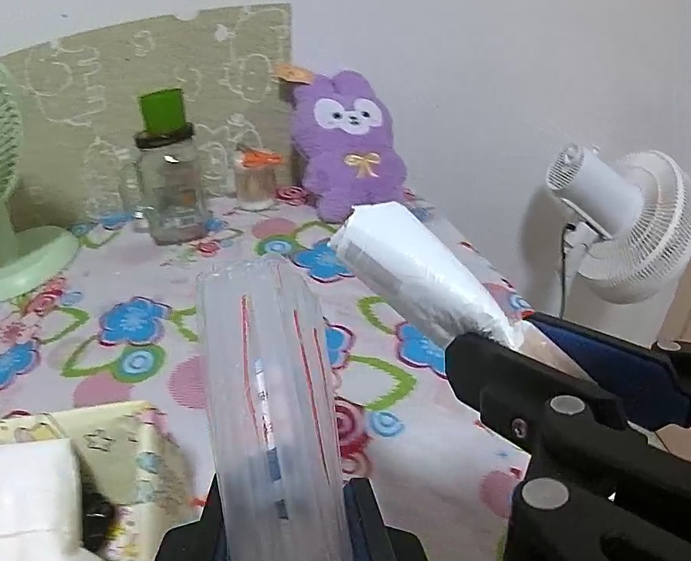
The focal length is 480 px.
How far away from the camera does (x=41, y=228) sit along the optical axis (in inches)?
22.73

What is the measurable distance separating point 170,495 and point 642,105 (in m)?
1.083

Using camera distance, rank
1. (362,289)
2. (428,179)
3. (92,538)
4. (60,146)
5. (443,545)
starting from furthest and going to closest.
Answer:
(428,179)
(60,146)
(362,289)
(443,545)
(92,538)

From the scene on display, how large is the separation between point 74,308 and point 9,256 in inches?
6.48

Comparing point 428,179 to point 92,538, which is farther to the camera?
point 428,179

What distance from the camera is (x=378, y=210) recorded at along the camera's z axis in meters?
0.140

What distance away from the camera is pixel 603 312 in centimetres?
113.9

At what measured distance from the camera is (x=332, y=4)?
0.598 meters

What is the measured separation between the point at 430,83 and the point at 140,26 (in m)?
0.430

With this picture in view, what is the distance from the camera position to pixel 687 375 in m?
0.093

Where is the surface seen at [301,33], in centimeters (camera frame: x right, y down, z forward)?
(-5.1, -35.4, 61.0)

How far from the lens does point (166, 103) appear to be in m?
0.487

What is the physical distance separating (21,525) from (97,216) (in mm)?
574

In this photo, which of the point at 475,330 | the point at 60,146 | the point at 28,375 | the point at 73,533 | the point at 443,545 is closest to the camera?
the point at 475,330

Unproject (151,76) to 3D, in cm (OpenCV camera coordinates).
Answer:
(-25.2, -29.2, 57.4)

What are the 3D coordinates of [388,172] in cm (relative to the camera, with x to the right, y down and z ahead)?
(5.7, -14.0, 60.5)

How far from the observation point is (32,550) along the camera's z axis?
152 mm

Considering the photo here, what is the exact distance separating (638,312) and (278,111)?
110.6 cm

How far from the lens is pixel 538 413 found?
0.293 feet

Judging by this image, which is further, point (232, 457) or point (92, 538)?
point (92, 538)

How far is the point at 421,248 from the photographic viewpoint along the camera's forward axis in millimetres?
132

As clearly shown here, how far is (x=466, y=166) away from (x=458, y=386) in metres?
0.735

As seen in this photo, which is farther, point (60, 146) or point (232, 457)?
point (60, 146)
